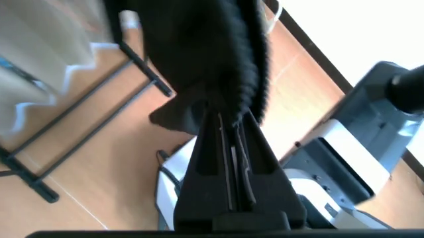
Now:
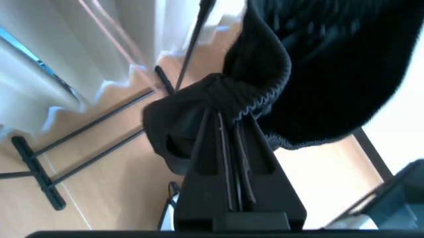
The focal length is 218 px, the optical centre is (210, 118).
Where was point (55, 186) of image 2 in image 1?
[43, 180]
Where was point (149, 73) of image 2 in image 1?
[113, 49]
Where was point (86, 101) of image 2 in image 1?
[55, 91]
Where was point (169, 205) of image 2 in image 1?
[161, 172]
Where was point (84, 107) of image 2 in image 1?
[54, 97]
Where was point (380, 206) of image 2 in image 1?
[345, 109]
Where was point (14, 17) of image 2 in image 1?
out of view
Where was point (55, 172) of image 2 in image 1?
[40, 167]
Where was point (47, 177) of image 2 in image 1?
[31, 173]
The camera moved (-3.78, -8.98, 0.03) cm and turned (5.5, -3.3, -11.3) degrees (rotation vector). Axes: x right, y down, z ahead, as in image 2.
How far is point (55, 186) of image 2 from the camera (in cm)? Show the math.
Same point in image 1: (43, 180)
Lens distortion: small
With the camera's turn undone = (43, 180) rotated by (-5.5, 3.3, 11.3) degrees = (48, 167)
Disparity in y = 167 − 186 = -19 px
Pixels from centre = 167 − 118 = 49 px
Depth = (focal length × move down − pixels from centre × move ahead) ÷ disparity = (218 × (-8.98) − 49 × 0.03) ÷ (-19) = (-1957.64 − 1.47) ÷ (-19) = -1959.11 ÷ (-19) = 103.1 cm
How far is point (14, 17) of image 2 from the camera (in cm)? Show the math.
Same point in image 1: out of view, so can't triangulate
Depth by eye ≈ 47.4 cm
